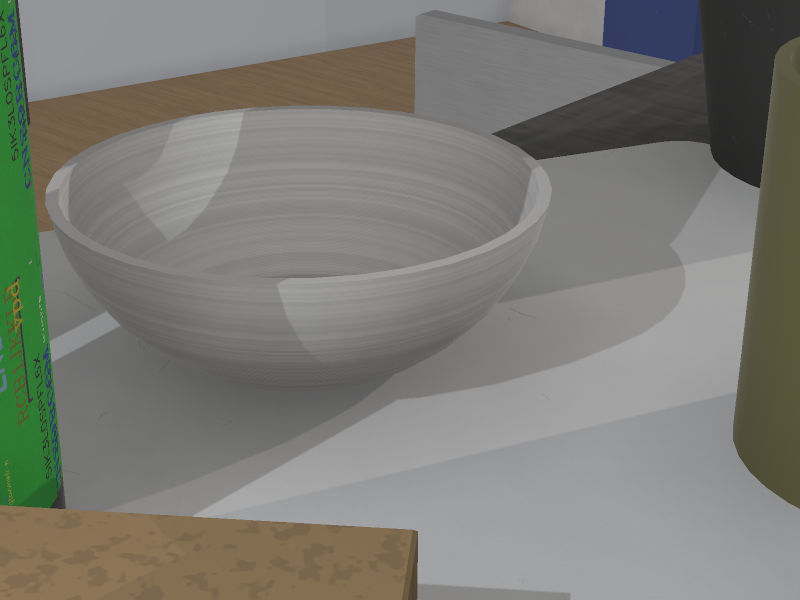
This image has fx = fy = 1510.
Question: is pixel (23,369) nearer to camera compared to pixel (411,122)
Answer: yes

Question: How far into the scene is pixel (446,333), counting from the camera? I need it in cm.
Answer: 33.8 centimeters

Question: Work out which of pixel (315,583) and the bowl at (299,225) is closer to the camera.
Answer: pixel (315,583)

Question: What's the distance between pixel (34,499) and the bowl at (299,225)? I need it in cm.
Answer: 15.4 centimeters

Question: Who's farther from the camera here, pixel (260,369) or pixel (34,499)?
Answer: pixel (260,369)

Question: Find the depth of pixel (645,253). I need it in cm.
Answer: 43.4 centimeters

